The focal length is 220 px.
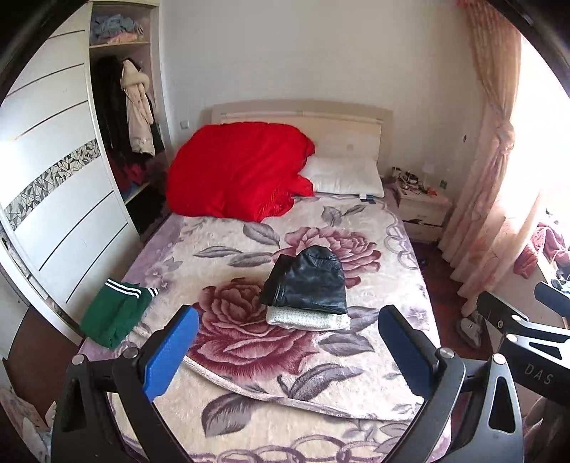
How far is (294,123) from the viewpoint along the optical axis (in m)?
1.327

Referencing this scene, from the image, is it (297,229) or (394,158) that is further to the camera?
(394,158)

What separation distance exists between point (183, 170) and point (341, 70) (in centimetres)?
118.7

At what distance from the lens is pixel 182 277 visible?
0.789 m

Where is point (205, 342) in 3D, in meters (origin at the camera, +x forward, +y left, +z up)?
(0.537, 0.224, -0.287)

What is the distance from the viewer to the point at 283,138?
120.0 cm

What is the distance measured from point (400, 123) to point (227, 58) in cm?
129.9

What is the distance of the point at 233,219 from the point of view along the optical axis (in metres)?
1.081

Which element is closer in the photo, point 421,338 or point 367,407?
point 421,338

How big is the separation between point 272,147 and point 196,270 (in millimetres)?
776

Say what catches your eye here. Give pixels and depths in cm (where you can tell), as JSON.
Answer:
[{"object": "white wardrobe", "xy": [60, 199]}, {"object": "nightstand", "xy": [422, 206], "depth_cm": 132.4}, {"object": "folded white garment", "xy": [306, 318], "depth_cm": 55.5}, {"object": "white pillow", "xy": [343, 176], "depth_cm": 132.4}, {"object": "folded black leather jacket", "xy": [307, 279], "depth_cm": 60.6}, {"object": "floral bedspread", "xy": [249, 348], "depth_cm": 52.4}]

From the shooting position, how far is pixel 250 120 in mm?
1341

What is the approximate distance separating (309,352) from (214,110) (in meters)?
1.587

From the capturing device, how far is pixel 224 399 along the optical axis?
0.388 meters

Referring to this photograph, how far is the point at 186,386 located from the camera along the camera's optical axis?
406 mm

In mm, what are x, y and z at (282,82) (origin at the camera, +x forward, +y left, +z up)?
(1189, 20, 1050)

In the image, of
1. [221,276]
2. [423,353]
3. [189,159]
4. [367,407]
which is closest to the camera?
[423,353]

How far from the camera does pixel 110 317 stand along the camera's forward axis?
0.500m
